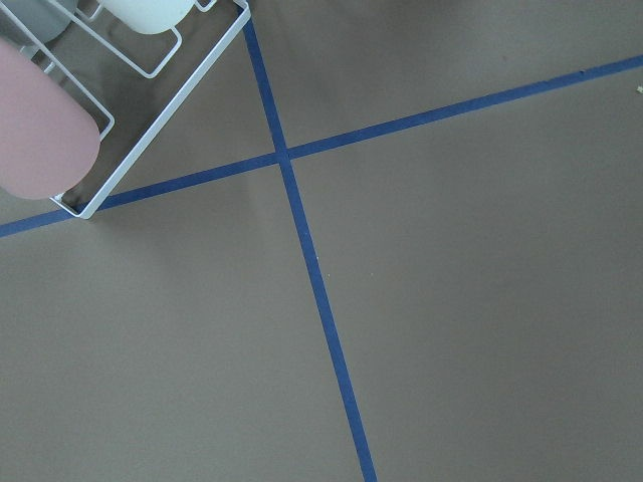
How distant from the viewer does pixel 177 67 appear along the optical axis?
1.306ft

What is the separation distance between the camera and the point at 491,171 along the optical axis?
39.3 centimetres

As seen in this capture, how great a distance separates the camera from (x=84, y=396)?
375 millimetres

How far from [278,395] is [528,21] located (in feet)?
1.254

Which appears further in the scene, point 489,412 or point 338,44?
point 338,44

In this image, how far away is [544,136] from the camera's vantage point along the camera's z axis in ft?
1.299

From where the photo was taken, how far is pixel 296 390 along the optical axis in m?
0.377

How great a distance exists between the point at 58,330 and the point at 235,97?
241mm

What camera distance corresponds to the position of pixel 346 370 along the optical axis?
0.378 metres

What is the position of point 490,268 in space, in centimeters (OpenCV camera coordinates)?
(13.9, 2.1, 38.6)

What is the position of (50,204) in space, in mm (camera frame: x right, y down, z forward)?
(-226, -33, 389)

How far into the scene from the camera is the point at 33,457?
37.1 centimetres

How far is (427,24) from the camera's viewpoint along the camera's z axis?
1.326 ft

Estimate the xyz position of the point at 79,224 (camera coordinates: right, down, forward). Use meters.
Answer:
(-0.201, -0.016, 0.388)

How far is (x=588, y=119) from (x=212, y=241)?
1.096 feet

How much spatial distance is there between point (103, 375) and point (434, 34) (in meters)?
0.397

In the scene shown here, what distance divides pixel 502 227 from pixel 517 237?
0.58 inches

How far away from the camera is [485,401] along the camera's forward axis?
37.7 centimetres

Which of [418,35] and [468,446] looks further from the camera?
[418,35]

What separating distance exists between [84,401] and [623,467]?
43.6 centimetres
